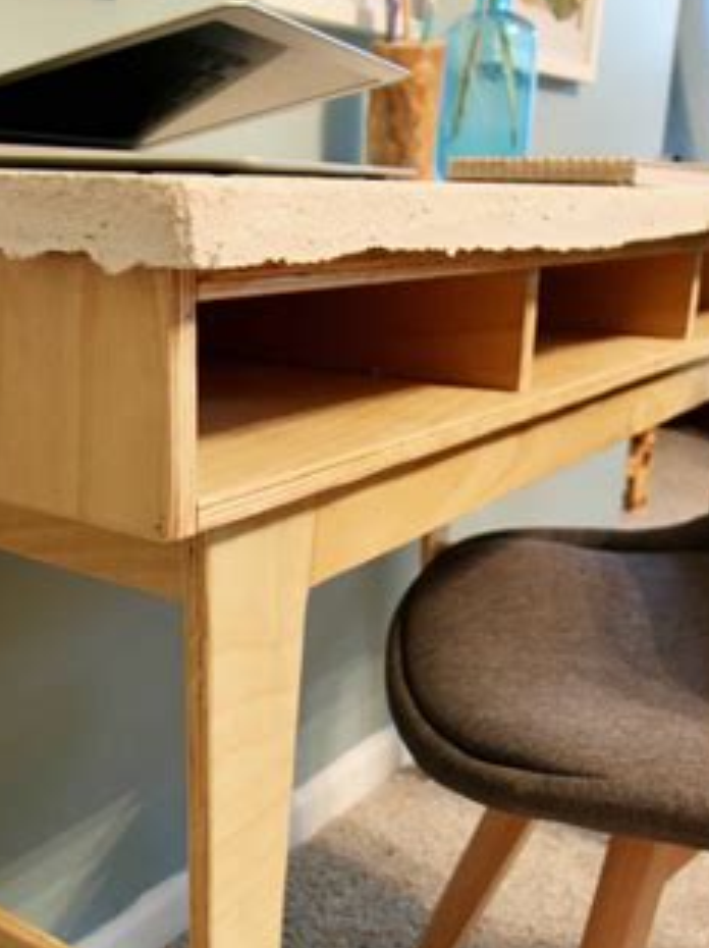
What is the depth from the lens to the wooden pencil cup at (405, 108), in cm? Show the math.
Opposite edges: (409, 39), (398, 172)
Physical size across the line of sight ≈ 12.4 cm
Size in the image = sqrt((409 - 398)^2 + (172 - 39)^2) = 133 px
Focal length ≈ 1130 px
Depth = focal length * physical size / size in the image = 1130 * 12.4 / 133 = 105.4 cm
